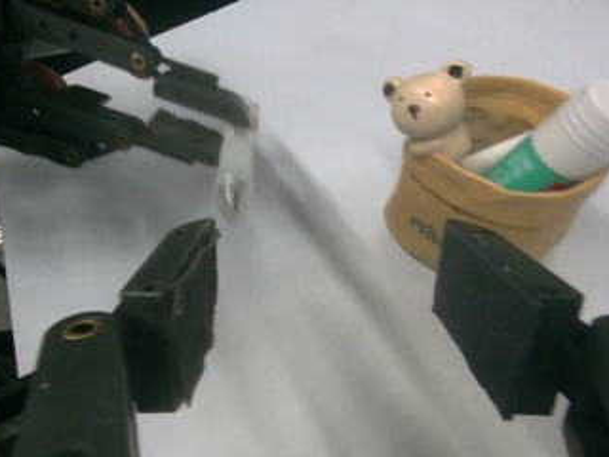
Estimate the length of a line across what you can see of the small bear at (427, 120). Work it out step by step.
Physical size ≈ 3.0 cm
Edges: (427, 73), (427, 153)
Size in pixels = 153 - 73 = 80 px
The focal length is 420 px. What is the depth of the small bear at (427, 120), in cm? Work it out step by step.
Depth = focal length × physical size / size in pixels = 420 × 3.0 / 80 = 15.8 cm
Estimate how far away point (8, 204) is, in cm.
31.1
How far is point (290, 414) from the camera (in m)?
0.190
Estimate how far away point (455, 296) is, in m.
0.092
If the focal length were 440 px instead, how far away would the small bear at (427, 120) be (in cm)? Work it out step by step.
Depth = focal length × physical size / size in pixels = 440 × 3.0 / 80 = 16.5 cm
